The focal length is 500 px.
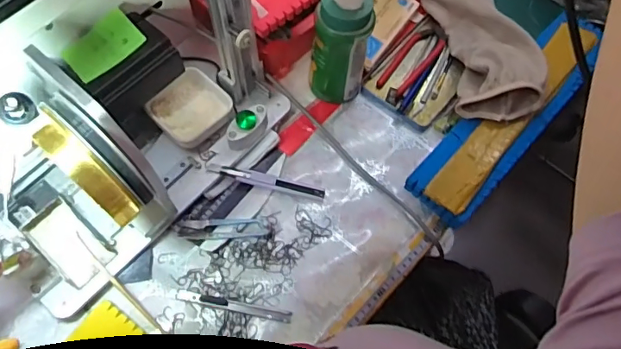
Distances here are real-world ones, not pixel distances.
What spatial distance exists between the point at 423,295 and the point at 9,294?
0.49 metres

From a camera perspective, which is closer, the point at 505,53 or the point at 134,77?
the point at 134,77

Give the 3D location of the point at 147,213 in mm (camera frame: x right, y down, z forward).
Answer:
(-168, 40, 511)

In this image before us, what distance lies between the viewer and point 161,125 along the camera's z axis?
22.05 inches

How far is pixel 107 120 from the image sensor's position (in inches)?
15.42

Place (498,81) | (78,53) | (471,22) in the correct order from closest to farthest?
(78,53) < (498,81) < (471,22)

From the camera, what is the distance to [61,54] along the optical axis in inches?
19.69

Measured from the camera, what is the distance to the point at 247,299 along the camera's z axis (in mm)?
522

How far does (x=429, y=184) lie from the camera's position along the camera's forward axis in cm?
54.8

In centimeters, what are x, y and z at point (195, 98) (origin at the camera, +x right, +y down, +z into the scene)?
(-13.6, -8.9, 58.7)

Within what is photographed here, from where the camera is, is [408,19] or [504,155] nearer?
[504,155]

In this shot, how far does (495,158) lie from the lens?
1.818 ft

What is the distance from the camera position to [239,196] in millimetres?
566

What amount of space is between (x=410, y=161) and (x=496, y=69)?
0.14m

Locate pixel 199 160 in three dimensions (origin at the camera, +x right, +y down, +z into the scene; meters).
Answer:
(-0.127, -0.016, 0.566)

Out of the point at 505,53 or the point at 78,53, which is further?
the point at 505,53

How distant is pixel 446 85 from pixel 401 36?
0.09m

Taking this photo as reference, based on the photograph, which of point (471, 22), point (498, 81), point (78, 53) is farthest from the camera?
point (471, 22)

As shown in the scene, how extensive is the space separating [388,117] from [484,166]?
0.13 metres

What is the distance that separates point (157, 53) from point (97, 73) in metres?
0.06

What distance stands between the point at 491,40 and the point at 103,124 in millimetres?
450

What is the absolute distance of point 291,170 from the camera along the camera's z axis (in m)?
0.59

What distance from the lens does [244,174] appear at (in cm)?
56.4
